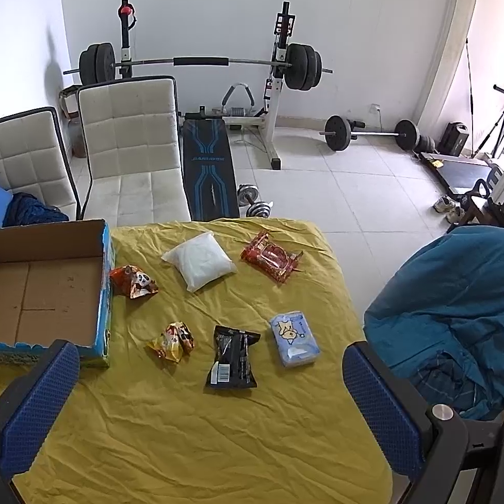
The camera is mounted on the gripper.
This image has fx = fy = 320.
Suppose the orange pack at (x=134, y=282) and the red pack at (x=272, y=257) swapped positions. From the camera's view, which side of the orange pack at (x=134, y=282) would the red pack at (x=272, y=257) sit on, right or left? Left
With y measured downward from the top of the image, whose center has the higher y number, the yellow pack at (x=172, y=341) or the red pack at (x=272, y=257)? The yellow pack
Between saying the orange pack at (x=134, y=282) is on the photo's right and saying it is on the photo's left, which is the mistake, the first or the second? The first
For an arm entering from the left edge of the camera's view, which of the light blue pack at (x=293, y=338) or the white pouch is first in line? The white pouch
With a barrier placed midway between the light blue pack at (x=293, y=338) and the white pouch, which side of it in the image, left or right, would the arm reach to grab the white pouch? Left
